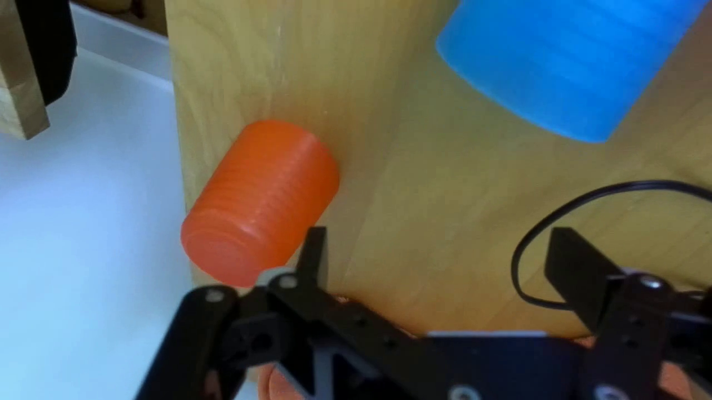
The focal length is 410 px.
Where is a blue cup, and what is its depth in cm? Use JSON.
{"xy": [564, 57], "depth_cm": 12.5}
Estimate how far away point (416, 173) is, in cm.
25.5
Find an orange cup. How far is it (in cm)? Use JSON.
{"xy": [270, 189], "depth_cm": 22.1}
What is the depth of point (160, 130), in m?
0.921
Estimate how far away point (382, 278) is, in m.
0.332
